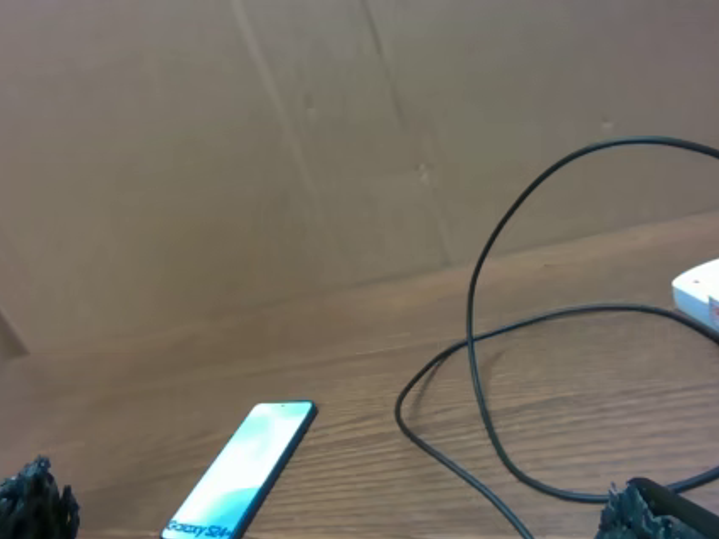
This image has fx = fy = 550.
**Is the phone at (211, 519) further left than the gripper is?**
Yes

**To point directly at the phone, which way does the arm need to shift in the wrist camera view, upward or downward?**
Down

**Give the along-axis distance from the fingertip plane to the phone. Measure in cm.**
25 centimetres

